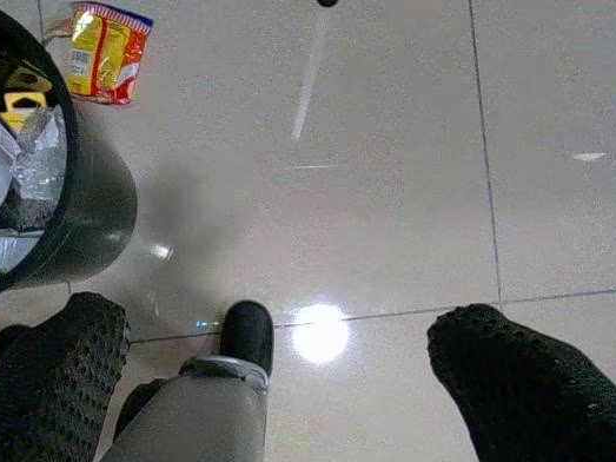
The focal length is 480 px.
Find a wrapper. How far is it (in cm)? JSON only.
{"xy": [107, 51], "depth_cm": 59.3}
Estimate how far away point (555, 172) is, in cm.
61.6
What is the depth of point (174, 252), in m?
0.628
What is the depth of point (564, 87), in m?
0.612
